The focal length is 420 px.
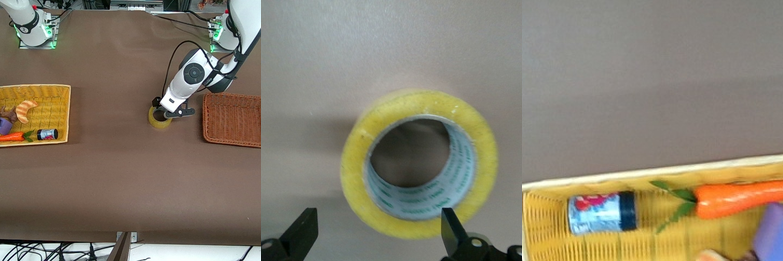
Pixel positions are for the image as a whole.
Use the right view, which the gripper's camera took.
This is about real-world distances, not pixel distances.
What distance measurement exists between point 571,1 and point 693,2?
0.148m

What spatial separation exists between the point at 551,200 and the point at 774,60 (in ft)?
1.046

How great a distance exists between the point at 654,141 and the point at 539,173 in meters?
0.152

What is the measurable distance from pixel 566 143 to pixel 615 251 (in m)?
0.153

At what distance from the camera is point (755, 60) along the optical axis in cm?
50.4

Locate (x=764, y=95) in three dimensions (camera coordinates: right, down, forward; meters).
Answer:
(0.135, -0.042, 0.507)

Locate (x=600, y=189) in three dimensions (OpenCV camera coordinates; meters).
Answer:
(-0.061, 0.069, 0.484)

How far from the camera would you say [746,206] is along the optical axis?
0.491 m

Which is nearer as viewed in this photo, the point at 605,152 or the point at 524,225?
the point at 524,225

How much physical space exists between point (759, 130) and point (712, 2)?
6.41 inches

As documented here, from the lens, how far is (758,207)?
0.517 metres

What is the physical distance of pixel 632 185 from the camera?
488mm

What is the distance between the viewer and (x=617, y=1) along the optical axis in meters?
0.508

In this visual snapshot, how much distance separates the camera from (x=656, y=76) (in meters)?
0.513

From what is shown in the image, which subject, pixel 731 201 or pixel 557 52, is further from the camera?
pixel 557 52

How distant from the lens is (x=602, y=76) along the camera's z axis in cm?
51.7

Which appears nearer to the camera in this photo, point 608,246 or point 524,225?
point 524,225

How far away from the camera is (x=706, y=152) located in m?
0.517

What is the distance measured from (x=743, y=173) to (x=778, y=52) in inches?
5.99

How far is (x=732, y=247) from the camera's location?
20.61 inches

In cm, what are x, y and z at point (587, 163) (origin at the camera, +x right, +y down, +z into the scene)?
(-8.2, 4.2, 52.8)
